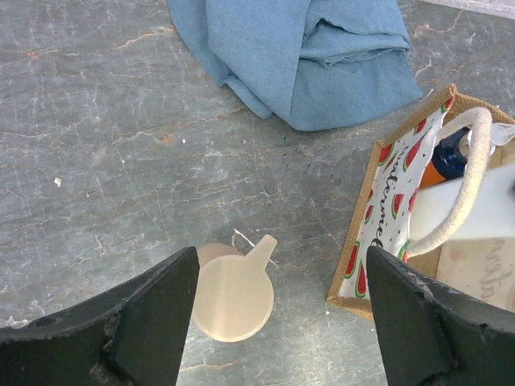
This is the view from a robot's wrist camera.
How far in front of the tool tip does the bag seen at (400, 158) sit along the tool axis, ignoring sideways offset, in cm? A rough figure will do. Around 19 cm.
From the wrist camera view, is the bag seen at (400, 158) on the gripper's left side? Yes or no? No.
